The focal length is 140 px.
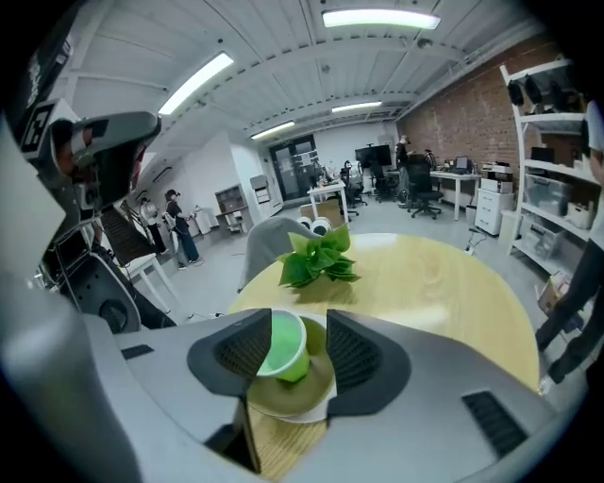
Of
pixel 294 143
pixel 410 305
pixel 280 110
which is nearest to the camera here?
pixel 410 305

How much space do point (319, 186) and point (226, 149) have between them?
258.2 centimetres

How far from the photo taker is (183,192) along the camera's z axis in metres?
3.554

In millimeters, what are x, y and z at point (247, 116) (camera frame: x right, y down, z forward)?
(-1261, -2910, 2651)

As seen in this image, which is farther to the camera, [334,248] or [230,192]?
[230,192]

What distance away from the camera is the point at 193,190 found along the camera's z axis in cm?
349.0

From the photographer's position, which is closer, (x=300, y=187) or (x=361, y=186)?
(x=361, y=186)

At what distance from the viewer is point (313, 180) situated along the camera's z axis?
253.0cm

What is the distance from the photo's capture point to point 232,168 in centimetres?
315.6

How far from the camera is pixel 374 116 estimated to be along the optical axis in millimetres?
3335

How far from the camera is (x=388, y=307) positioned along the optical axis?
20.7cm

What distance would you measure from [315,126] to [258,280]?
5.114 meters

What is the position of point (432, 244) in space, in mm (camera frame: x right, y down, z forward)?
(369, 18, 312)

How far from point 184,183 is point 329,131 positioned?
4868mm

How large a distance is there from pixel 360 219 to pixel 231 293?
2582 mm

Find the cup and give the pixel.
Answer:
[277,347]

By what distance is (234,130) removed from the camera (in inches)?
120.41

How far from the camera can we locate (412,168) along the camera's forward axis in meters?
2.142
